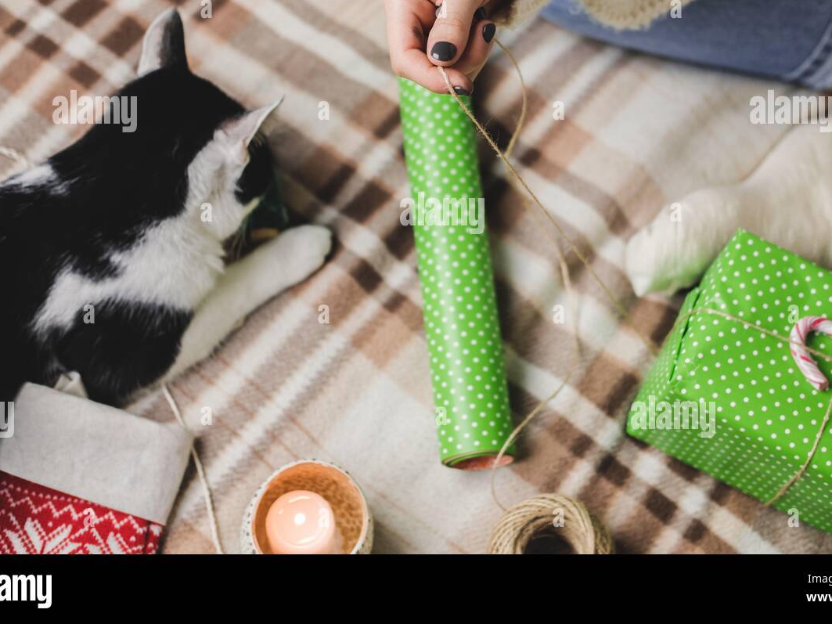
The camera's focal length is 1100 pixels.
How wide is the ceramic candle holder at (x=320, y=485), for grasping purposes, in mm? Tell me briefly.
The span of the ceramic candle holder at (x=320, y=485) from edge to edge is 65 mm.
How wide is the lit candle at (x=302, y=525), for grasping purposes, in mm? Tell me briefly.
The width across the lit candle at (x=302, y=525) works out to 41 mm.
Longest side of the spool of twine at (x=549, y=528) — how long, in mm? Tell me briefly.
At its longest, the spool of twine at (x=549, y=528) measures roughly 62 mm.
